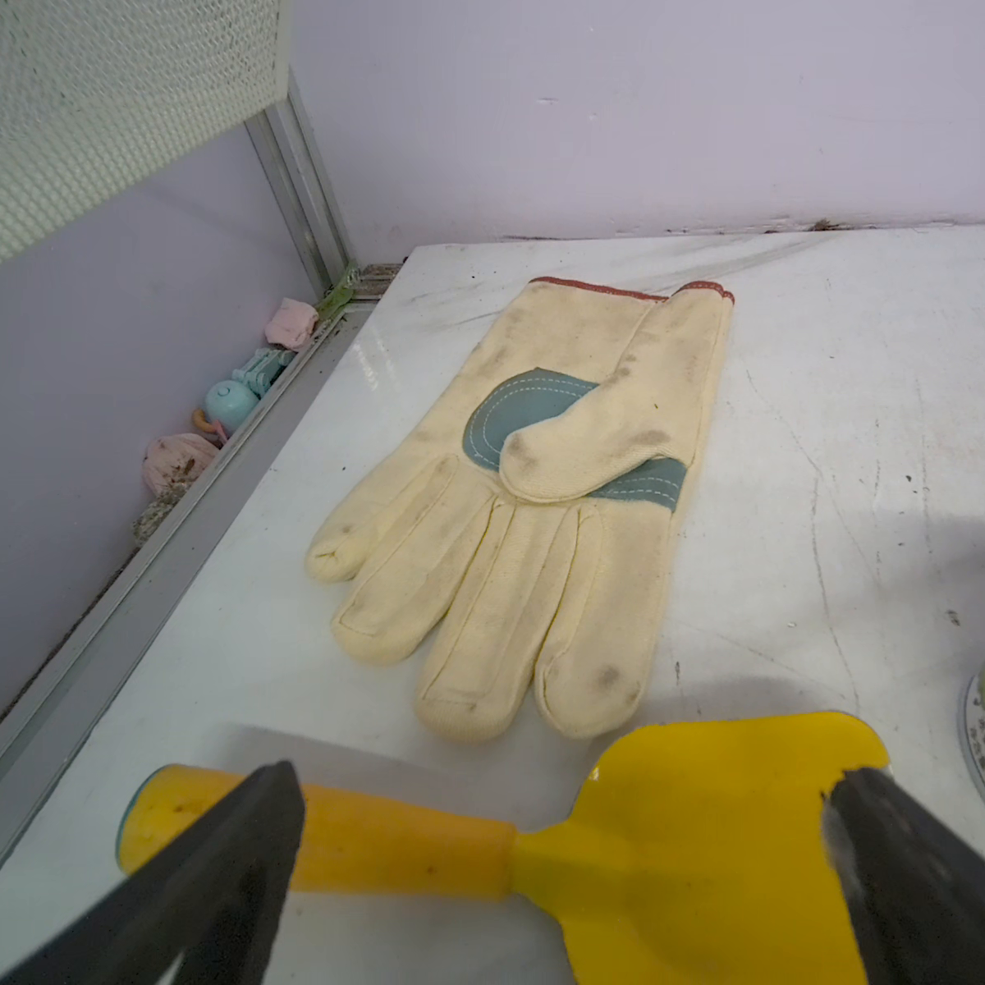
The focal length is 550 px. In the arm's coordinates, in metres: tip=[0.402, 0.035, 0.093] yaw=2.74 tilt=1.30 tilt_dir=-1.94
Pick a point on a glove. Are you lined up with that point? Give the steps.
Glove: pixel (539, 512)
Where the gripper would land, going straight down: (601, 905)
Offset right in the picture ≈ -0.019 m
Offset up in the picture ≈ 0.122 m
Picture right, in the arm's axes = (cos(yaw), sin(yaw)) = (cos(2.74), sin(2.74)) = (-0.920, 0.391)
Picture up, in the arm's axes = (-sin(yaw), cos(yaw)) = (-0.391, -0.920)
Move = offset right · picture right + offset up · picture up = -0.019 · (-0.920, 0.391) + 0.122 · (-0.391, -0.920) = (-0.030, -0.120) m
New position = tip + move = (0.402, 0.035) + (-0.030, -0.120) = (0.372, -0.085) m
Distance to move = √((-0.030)² + (-0.120)²) = 0.124 m
Lined up (within 0.02 m)? 0.124 ≥ 0.02, so no
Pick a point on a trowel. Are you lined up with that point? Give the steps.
Trowel: pixel (693, 819)
Where the gripper would land, going straight down: (601, 905)
Offset right in the picture ≈ 0.026 m
Offset up in the picture ≈ 0.018 m
Picture right, in the arm's axes = (cos(yaw), sin(yaw)) = (cos(2.74), sin(2.74)) = (-0.920, 0.391)
Picture up, in the arm's axes = (-sin(yaw), cos(yaw)) = (-0.391, -0.920)
Move = offset right · picture right + offset up · picture up = 0.026 · (-0.920, 0.391) + 0.018 · (-0.391, -0.920) = (-0.031, -0.006) m
New position = tip + move = (0.402, 0.035) + (-0.031, -0.006) = (0.371, 0.029) m
Distance to move = √((-0.031)² + (-0.006)²) = 0.032 m
Lined up (within 0.02 m)? 0.032 ≥ 0.02, so no
